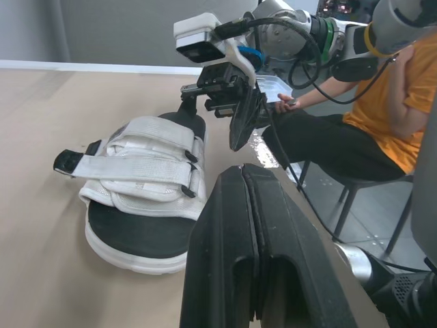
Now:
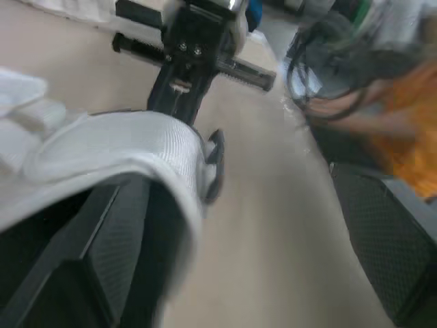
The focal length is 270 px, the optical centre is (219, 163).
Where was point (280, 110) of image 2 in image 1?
hidden
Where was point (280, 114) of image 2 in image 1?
hidden
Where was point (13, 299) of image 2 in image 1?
on the gripper
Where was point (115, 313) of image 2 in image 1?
on the gripper
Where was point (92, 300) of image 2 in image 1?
on the gripper
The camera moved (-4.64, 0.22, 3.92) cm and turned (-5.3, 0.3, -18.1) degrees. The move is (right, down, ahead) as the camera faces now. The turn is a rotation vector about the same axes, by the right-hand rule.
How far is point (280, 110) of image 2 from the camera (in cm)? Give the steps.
Match in image 1: hidden, so can't triangulate
Estimated depth ≈ 36.7 cm
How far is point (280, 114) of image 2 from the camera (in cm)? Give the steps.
Match in image 1: hidden, so can't triangulate
Estimated depth ≈ 35.6 cm
